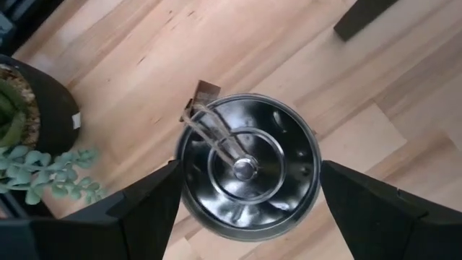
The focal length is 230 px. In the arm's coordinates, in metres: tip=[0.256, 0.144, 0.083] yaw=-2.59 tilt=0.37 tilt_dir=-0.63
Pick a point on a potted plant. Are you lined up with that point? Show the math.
Potted plant: at (39, 108)
Going straight down, the gripper lands at: (254, 172)
Error right in the picture ≈ -0.159 m
Error up in the picture ≈ 0.036 m
Picture right, in the arm's axes = (cos(yaw), sin(yaw)) = (cos(-2.59), sin(-2.59)) = (-0.852, -0.524)
Picture up, in the arm's axes = (-sin(yaw), cos(yaw)) = (0.524, -0.852)
Move = error right * picture right + error up * picture up = -0.159 * (-0.852, -0.524) + 0.036 * (0.524, -0.852) = (0.154, 0.053) m
New position = tip + move = (0.256, 0.144) + (0.154, 0.053) = (0.410, 0.197) m
Length of the move = sqrt(0.154^2 + 0.053^2) = 0.163 m
Lined up (within 0.02 m)? 0.163 >= 0.02, so no
